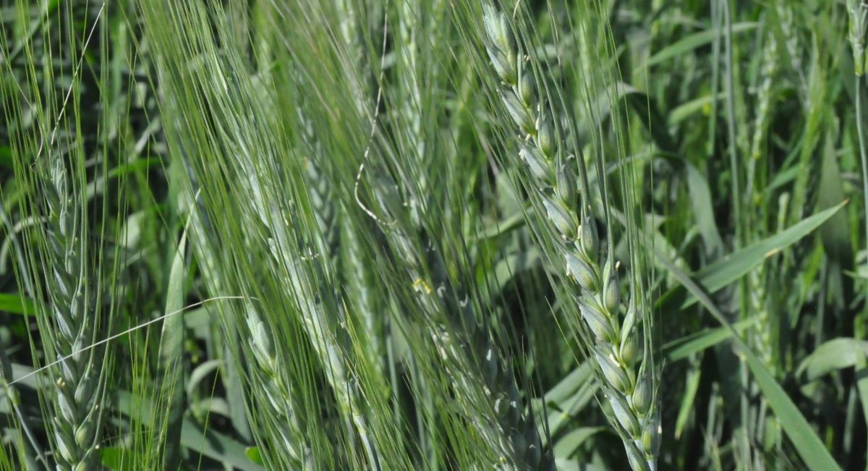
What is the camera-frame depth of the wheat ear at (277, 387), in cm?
86.5
